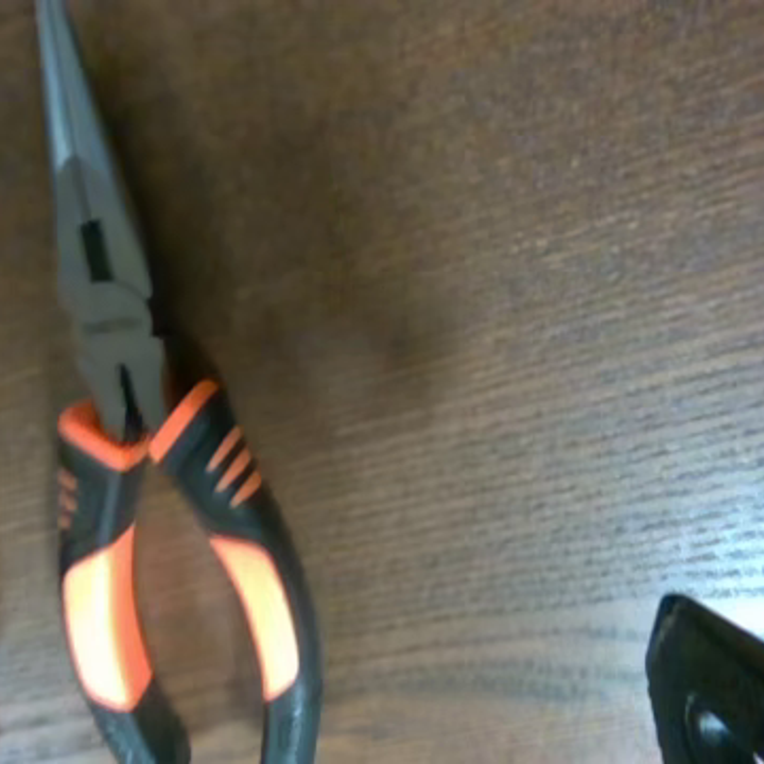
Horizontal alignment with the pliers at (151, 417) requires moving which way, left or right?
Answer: left
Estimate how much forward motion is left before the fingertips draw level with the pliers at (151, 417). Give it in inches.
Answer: 1.8
